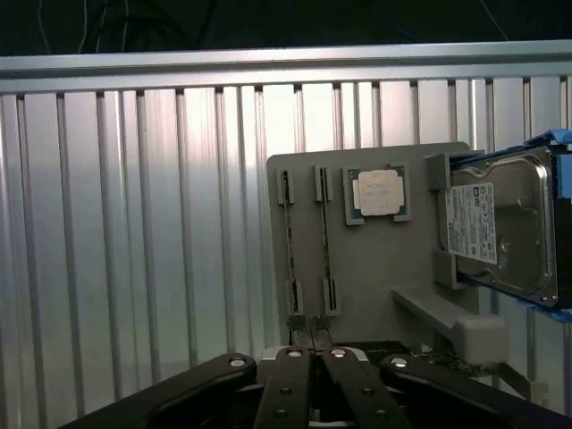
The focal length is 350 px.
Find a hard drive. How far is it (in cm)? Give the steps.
Location: (507, 227)
Opposite edges: (505, 151), (505, 292)
Apparent size = 292 − 151 = 141 px
Actual size ≈ 10.4 cm
Depth = focal length × actual size ÷ apparent size = 350 × 10.4 ÷ 141 = 25.8 cm
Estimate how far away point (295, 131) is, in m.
0.36
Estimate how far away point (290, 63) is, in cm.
35.8
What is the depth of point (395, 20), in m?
1.20
